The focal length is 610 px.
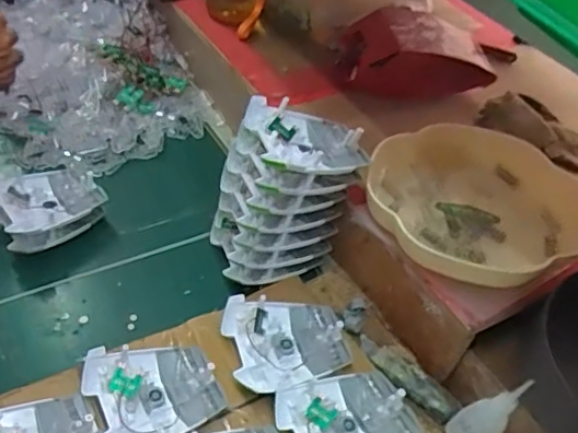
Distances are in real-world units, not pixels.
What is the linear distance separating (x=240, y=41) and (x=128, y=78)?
15.2 cm

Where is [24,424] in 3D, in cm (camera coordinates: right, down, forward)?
(-21.3, 16.8, 47.2)

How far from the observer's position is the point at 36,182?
0.631 m

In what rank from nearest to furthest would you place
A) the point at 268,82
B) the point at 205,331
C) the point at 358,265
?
the point at 205,331 < the point at 358,265 < the point at 268,82

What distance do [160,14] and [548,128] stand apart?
523 mm

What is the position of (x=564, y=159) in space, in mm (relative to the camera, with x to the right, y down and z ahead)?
(292, -61, 689)

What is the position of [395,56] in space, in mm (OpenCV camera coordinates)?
(117, -180, 707)

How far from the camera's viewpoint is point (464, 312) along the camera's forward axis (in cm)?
52.9

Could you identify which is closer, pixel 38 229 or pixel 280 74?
pixel 38 229

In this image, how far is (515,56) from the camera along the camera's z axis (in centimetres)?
83.5

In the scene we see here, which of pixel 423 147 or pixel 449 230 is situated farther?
pixel 423 147

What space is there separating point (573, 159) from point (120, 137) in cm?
51.1

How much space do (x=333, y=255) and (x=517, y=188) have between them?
0.194 m

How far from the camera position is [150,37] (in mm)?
813

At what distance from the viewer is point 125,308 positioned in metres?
0.583

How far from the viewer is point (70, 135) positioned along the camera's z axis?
710 millimetres

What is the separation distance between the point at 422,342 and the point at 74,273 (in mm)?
344

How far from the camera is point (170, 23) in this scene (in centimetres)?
82.9

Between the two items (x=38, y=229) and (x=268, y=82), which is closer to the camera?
(x=38, y=229)

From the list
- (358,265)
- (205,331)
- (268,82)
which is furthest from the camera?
(268,82)

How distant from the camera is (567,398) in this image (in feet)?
1.589

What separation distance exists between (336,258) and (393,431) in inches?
7.38

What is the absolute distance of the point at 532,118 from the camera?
2.356 ft
